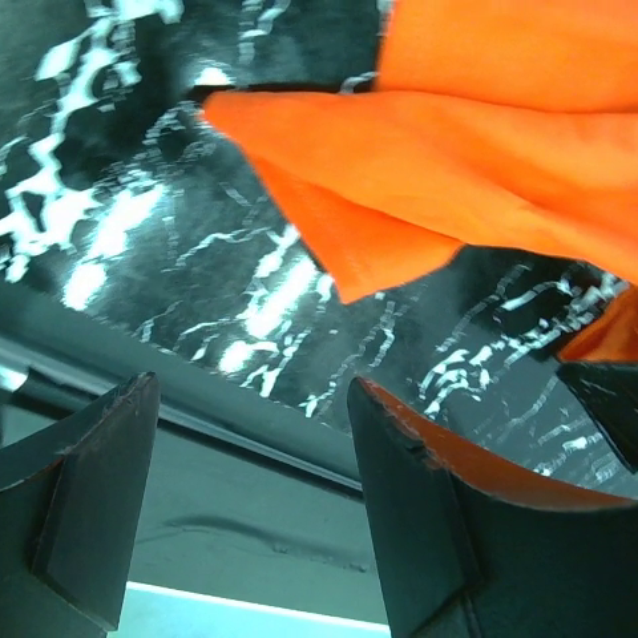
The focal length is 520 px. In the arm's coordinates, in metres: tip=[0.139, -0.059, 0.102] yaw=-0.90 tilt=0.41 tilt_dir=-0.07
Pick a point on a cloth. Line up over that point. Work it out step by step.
Cloth: pixel (519, 125)
Spot straight below the gripper: (194, 253)
Offset right in the image ≈ 0.140 m
Offset up in the image ≈ 0.051 m
Image right, in the arm's axes = (cos(yaw), sin(yaw)) = (cos(-0.90), sin(-0.90)) = (0.622, -0.783)
Image up, in the arm's axes = (-sin(yaw), cos(yaw)) = (0.783, 0.622)
Move = offset right × image right + offset up × image up = 0.140 × (0.622, -0.783) + 0.051 × (0.783, 0.622) = (0.127, -0.078) m
Goal = tip + move = (0.139, -0.059) + (0.127, -0.078) = (0.266, -0.137) m
Distance to move = √(0.127² + (-0.078)²) = 0.149 m
Already lined up (within 0.02 m)? 0.149 ≥ 0.02, so no
